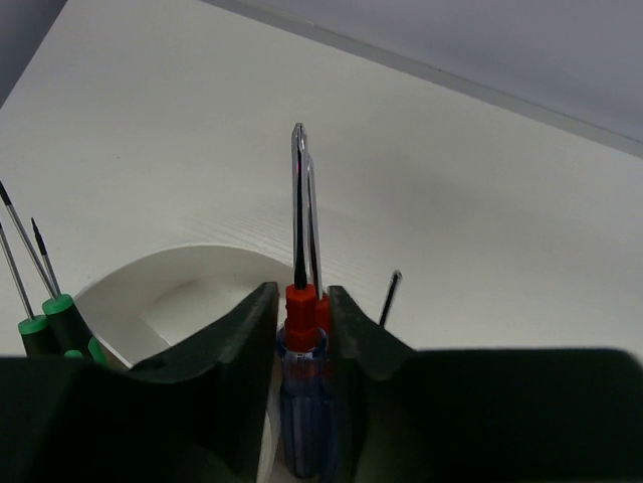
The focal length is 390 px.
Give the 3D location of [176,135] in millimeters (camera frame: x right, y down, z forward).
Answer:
(-100, -80, 277)

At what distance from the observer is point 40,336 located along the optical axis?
145 mm

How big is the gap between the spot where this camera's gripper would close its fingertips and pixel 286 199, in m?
0.13

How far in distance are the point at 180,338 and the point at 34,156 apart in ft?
0.54

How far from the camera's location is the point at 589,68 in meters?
0.27

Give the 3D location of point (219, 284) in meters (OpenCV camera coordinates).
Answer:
(-0.061, 0.023, 0.245)

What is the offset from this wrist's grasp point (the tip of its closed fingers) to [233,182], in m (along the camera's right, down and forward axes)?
(-0.052, -0.062, 0.122)

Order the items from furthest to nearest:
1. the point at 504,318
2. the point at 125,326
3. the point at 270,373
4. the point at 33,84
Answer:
1. the point at 33,84
2. the point at 504,318
3. the point at 125,326
4. the point at 270,373

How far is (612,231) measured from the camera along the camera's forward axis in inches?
10.85

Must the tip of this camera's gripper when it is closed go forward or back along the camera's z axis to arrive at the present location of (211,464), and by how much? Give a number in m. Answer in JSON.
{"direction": "back", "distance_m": 0.081}

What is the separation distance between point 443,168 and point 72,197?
25.7 cm

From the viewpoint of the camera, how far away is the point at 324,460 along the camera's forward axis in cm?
14.9

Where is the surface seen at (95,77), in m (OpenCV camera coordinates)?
(-0.162, -0.124, 0.285)

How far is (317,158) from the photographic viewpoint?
278mm

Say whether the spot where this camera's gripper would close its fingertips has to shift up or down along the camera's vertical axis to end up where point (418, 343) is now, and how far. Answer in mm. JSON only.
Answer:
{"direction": "down", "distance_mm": 45}

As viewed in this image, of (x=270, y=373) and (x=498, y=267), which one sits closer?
(x=270, y=373)

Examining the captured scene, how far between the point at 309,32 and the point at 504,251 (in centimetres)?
22.3

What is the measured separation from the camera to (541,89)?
29.3cm

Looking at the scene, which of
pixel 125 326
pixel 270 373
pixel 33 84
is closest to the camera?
pixel 270 373

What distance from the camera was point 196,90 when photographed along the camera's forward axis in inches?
11.26

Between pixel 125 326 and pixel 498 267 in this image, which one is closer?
pixel 125 326

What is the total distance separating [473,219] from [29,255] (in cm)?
29.8

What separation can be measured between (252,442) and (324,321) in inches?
1.98

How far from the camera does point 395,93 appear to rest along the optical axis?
0.29m

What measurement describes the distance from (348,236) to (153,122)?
6.34 inches

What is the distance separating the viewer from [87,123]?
0.28m

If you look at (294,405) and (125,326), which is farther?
(125,326)
